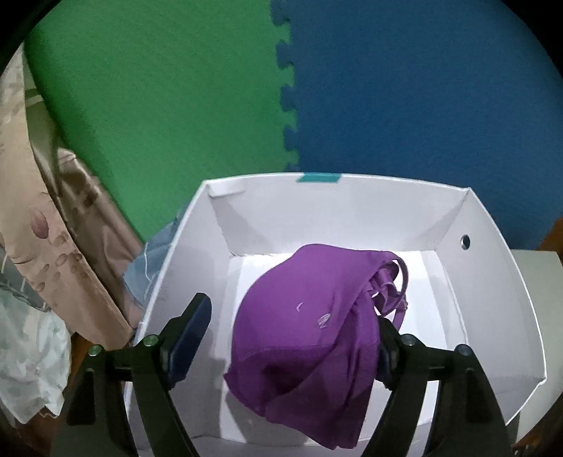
Prompt: Work out how far the surface at [238, 296] is from the camera's viewpoint. No need to be exact. Spell it out.
Response: twenty-three centimetres

Prompt: What's the range from the camera to the surface at [257, 421]? No need to be exact. Spell it out.
Response: fourteen centimetres

Prompt: I'd like the distance from the camera to the surface at [279, 113]. No need to be exact. Spell it out.
Response: thirty-one centimetres

